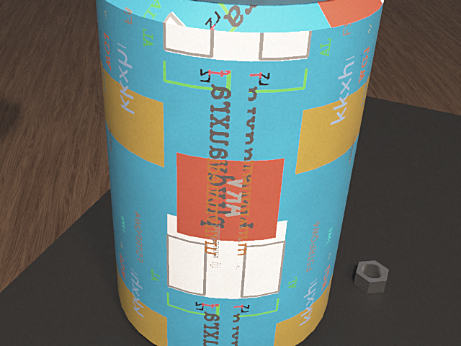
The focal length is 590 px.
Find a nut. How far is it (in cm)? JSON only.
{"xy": [372, 272], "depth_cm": 25.9}
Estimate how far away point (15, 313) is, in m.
0.233
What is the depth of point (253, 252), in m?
0.183
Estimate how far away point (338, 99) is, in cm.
16.6
